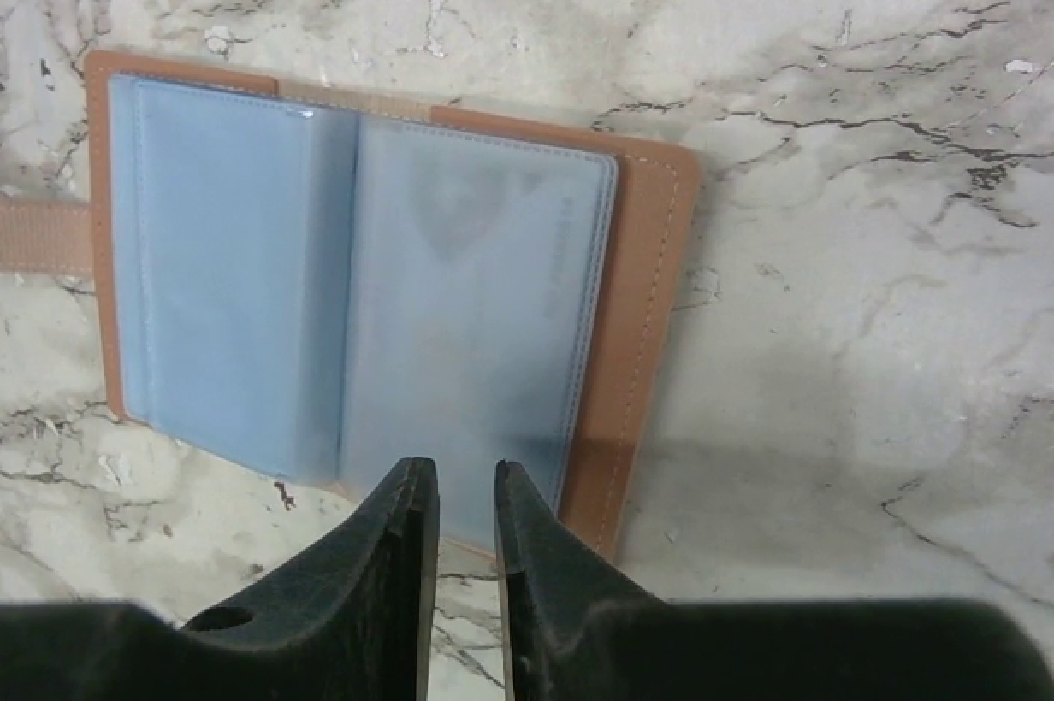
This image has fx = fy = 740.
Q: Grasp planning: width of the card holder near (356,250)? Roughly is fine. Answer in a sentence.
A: From the image, the width of the card holder near (356,250) is estimated at 4 inches.
